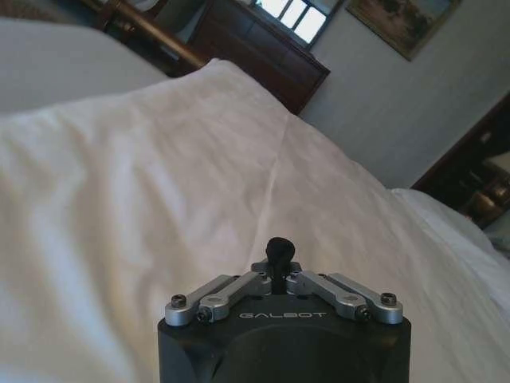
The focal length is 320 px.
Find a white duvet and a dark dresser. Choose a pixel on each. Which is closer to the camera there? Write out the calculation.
White duvet: at (147, 191), depth ≈ 33.2 cm
Dark dresser: at (234, 32), depth ≈ 262.0 cm
Compare the depths: 33.2 < 262.0
Closer: white duvet
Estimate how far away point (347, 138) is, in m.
3.354
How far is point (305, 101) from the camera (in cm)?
280.0
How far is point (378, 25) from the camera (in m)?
2.898
